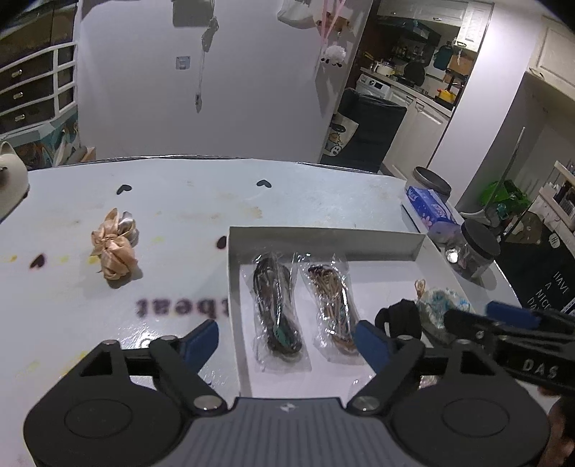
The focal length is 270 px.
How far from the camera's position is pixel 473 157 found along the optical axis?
1.347 meters

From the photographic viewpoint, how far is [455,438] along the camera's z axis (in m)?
0.040

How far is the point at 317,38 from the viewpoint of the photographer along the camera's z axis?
773 mm

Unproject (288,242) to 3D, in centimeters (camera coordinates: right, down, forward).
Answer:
(0.2, -2.6, 34.9)

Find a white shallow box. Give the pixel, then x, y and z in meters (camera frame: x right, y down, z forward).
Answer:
(323, 239), at (0.050, -0.031, 0.360)

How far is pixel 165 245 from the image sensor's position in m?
0.336

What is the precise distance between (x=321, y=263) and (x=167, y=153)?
3.278 feet

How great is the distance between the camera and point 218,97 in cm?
90.6

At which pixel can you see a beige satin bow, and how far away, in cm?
[113, 248], 27.2 cm

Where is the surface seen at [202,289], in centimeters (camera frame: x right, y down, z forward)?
(-10.0, 3.2, 30.6)

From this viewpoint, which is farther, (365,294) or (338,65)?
(338,65)

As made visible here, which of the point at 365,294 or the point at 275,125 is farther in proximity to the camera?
the point at 275,125

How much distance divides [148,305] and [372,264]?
1.033 feet

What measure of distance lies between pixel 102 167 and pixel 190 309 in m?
0.387

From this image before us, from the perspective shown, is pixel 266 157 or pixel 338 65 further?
pixel 266 157

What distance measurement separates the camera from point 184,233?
0.360 m

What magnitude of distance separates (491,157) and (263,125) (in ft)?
4.693

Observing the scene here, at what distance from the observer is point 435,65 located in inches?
74.20

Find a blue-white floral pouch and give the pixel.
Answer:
(444, 309)

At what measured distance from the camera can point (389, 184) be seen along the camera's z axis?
60.4 centimetres
